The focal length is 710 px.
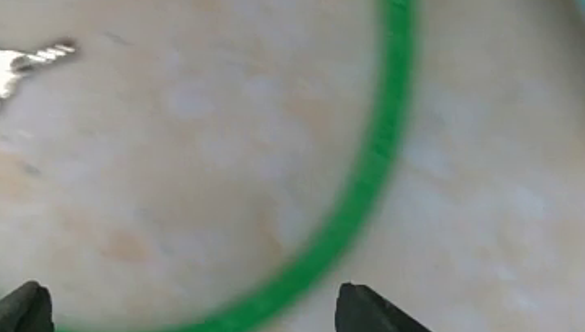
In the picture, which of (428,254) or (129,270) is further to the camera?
(428,254)

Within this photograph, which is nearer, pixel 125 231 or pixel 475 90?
pixel 125 231

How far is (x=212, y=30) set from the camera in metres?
0.244

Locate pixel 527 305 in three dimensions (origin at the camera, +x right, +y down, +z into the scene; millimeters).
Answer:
(85, 51, 265)

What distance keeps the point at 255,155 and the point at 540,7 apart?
0.385 ft

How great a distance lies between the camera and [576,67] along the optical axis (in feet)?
0.886

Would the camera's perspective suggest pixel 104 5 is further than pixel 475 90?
No

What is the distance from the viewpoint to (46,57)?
23.2cm

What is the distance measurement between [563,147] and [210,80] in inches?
5.17

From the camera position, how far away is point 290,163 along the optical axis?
248 millimetres

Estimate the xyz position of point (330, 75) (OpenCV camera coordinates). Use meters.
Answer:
(0.013, -0.031, 0.252)

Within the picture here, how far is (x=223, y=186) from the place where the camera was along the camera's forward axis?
244 mm

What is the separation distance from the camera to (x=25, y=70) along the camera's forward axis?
0.230 metres

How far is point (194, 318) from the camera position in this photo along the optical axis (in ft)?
0.790

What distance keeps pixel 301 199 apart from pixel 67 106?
0.285 feet

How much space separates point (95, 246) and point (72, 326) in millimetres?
28

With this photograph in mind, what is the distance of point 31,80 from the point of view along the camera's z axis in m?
0.231

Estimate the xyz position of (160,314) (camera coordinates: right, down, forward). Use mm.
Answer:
(-46, 52, 238)

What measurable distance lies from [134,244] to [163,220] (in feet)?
0.043

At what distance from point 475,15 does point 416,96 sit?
0.036 meters

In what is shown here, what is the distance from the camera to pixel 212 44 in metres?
0.244
